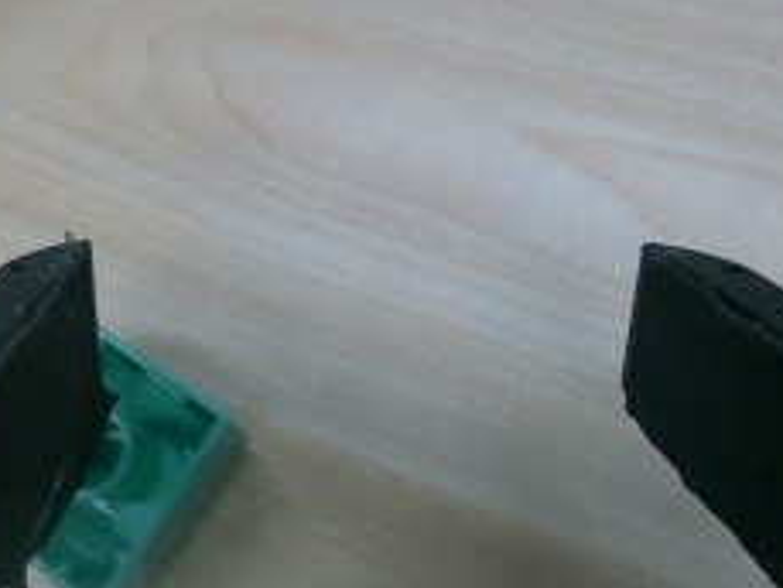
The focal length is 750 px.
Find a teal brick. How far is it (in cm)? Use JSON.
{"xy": [145, 483], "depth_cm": 11.8}
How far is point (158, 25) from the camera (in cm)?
16.6
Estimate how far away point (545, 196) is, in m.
0.139
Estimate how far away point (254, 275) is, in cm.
14.0
